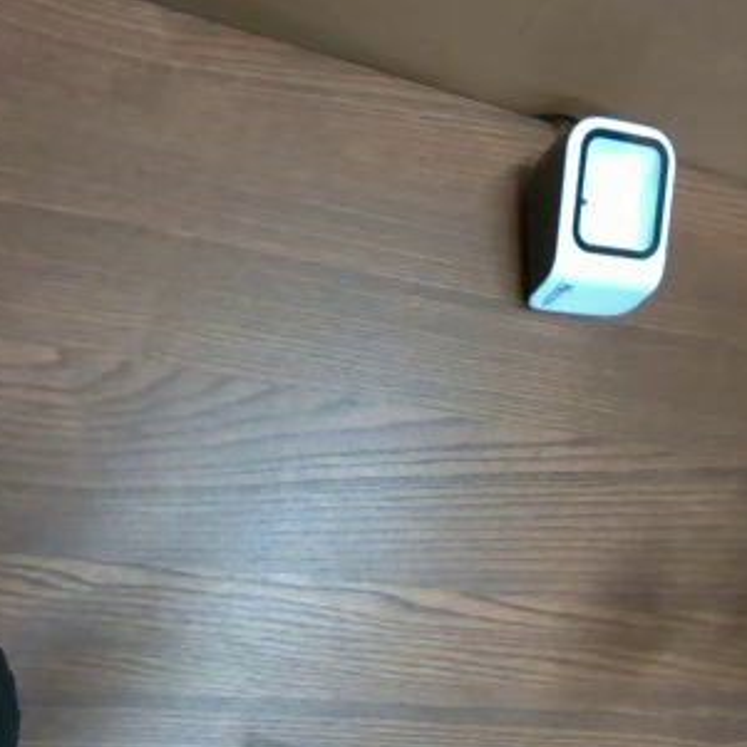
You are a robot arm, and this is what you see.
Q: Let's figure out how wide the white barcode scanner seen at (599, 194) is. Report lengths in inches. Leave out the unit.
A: 4.0
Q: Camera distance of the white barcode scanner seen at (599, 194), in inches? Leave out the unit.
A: 21.8
